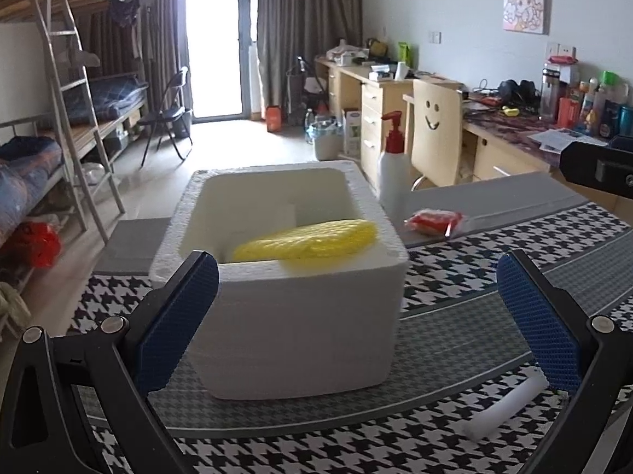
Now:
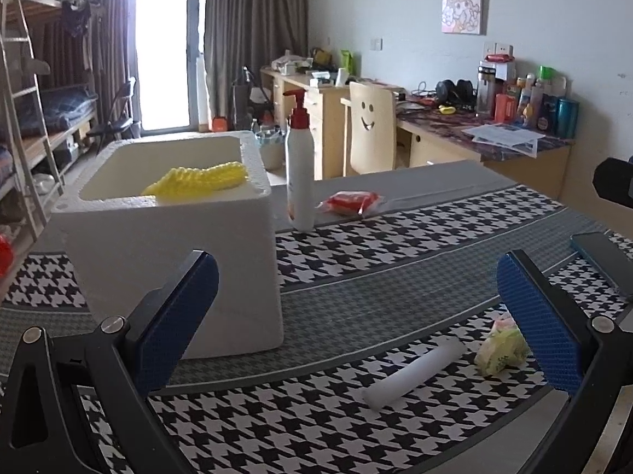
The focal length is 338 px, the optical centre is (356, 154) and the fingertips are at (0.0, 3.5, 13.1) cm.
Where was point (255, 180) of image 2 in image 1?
[385, 238]
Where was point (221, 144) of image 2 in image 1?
[322, 175]
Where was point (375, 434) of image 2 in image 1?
[473, 464]
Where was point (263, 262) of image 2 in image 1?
[389, 317]
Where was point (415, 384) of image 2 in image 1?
[508, 415]
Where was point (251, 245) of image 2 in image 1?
[381, 305]
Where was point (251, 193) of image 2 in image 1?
[387, 258]
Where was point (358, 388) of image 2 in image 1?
[458, 421]
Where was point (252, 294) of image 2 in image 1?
[371, 344]
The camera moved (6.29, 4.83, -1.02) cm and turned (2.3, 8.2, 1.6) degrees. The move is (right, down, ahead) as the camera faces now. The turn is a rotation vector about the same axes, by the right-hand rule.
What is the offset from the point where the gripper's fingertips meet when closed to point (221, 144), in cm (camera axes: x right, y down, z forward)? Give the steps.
Match in image 1: (322, 175)
Lens distortion: too large to triangulate
Estimated depth ≈ 34.2 cm
Right of the camera ≈ -14.5 cm
Down from the camera ≈ -1.1 cm
Offset = (right, down, depth) − fingertips = (-14.5, -1.1, 34.2) − (0.0, 3.5, 13.1) = (-14.5, -4.6, 21.1) cm
Is that point where the fingertips would close? no
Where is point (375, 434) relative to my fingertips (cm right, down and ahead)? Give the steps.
Match in image 1: (473, 464)
Lens distortion: too large to triangulate
Estimated depth ≈ 18.6 cm
Right of the camera ≈ 1.3 cm
Down from the camera ≈ 20.8 cm
Offset = (right, down, depth) − fingertips = (1.3, 20.8, 18.6) − (0.0, 3.5, 13.1) = (1.3, 17.3, 5.5) cm
Is that point where the fingertips would close? no
